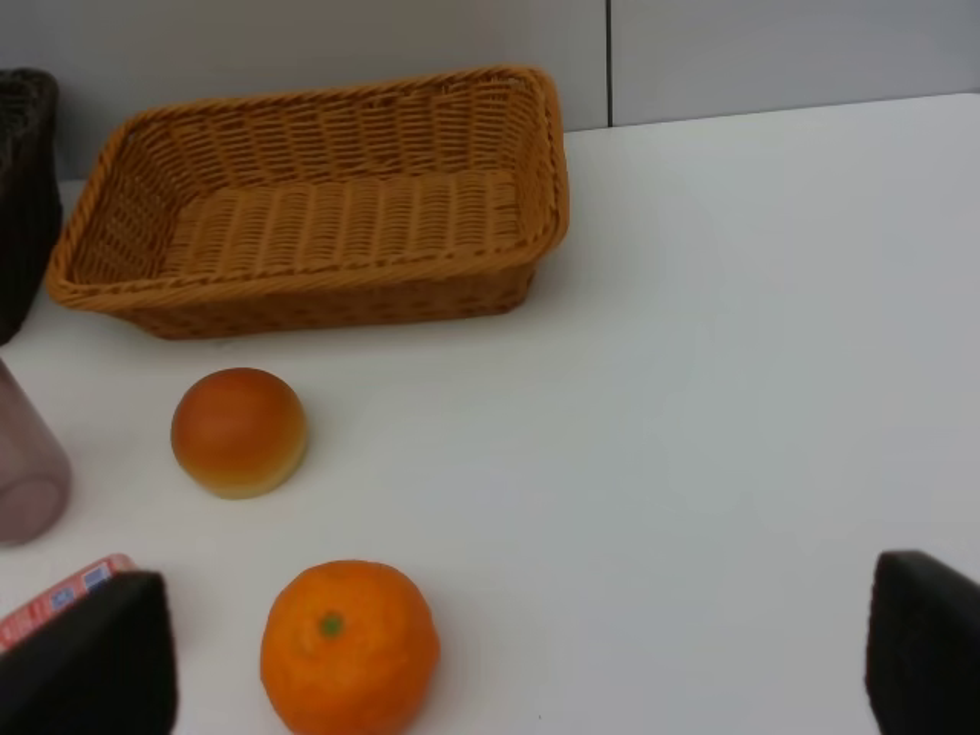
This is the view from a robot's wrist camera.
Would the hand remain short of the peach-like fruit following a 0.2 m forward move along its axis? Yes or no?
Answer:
Yes.
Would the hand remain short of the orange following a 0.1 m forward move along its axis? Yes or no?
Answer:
Yes.
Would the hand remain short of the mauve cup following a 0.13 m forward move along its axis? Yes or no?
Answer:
Yes.
